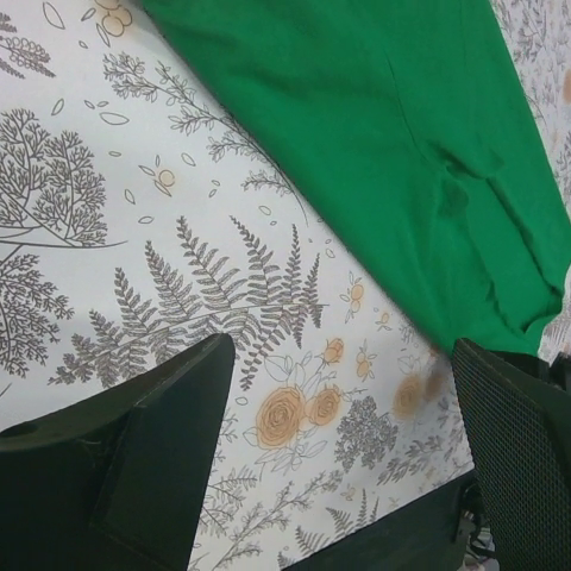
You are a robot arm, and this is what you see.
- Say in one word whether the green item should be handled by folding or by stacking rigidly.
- Folding
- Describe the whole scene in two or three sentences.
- A piece of green cloth, which looks like a garment, lies across a white surface printed with grey ferns and branches and peach-coloured roses. Two dark gripper fingers reach into the view from the lower left and lower right. A dark strip runs along the bottom edge beyond the printed surface.
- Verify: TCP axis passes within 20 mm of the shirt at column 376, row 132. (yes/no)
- no
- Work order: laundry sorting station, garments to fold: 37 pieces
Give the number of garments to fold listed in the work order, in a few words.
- 37 pieces
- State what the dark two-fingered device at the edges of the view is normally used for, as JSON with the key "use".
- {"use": "gripping and picking up objects"}
